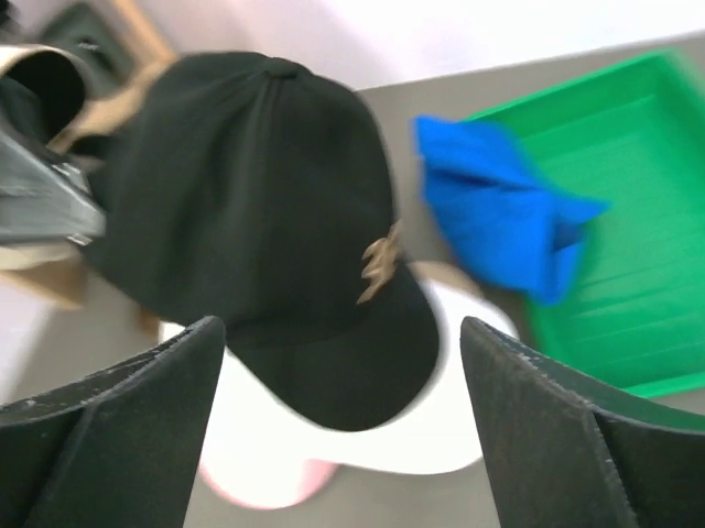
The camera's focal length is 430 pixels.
Tell me the distance from the viewpoint to the spot at pixel [334, 495]. -> 0.440 m
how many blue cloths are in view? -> There is one blue cloth.
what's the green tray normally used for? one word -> Holding
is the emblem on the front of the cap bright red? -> No, it's gold/tan.
What's the z-distance of the green tray near [633, 220] from the camera? -> 0.470 m
